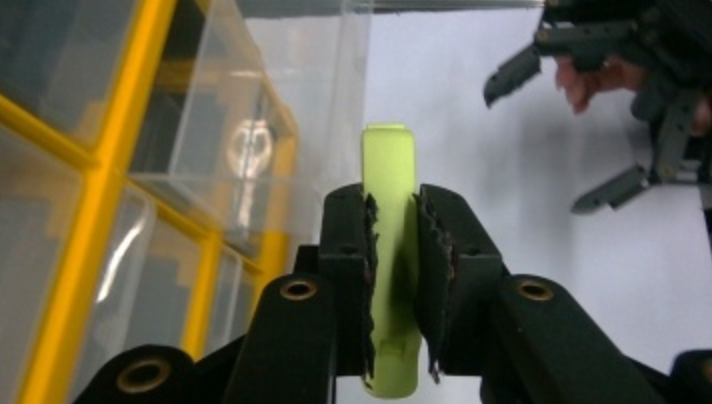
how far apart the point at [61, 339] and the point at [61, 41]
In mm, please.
about 105 millimeters
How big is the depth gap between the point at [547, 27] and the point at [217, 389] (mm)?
about 211 millimeters
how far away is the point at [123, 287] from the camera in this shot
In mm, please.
about 169 millimeters
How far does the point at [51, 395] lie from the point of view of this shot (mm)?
about 142 millimeters
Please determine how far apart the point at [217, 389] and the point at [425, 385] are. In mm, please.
about 285 millimeters
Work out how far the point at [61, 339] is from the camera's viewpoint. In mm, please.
about 146 millimeters
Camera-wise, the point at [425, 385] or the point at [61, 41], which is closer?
the point at [61, 41]
